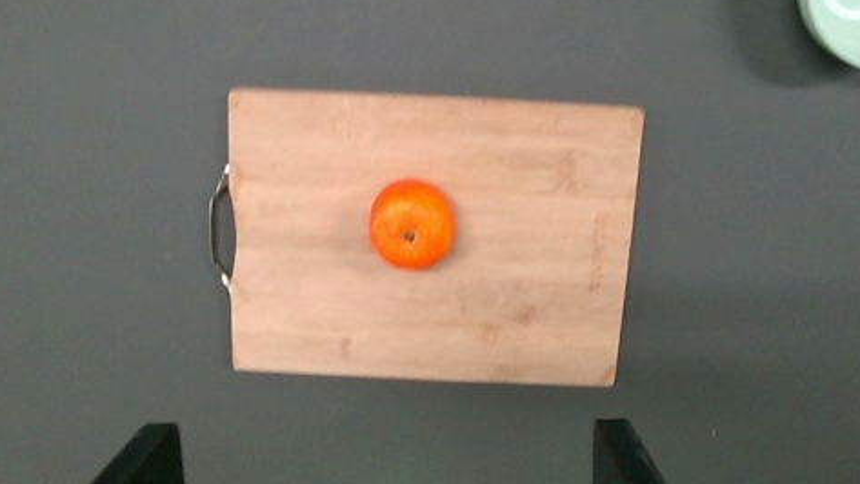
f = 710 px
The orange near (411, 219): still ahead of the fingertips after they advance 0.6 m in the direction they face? no
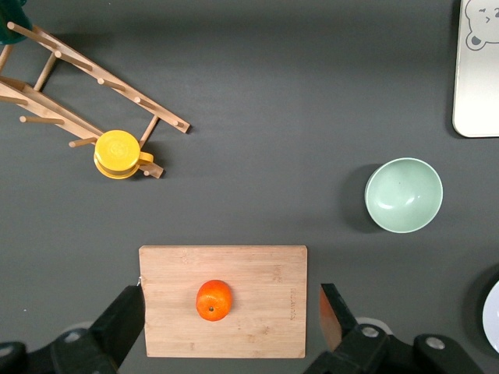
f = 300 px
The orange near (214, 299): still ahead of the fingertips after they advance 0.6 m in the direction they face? no
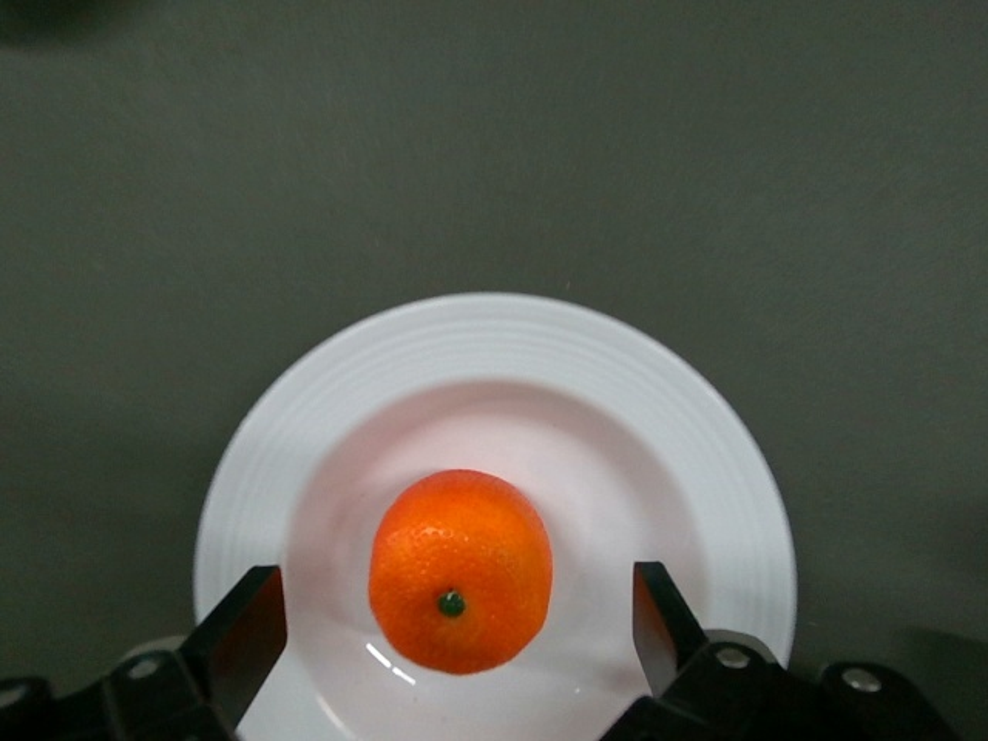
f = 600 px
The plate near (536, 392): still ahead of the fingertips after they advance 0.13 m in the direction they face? no
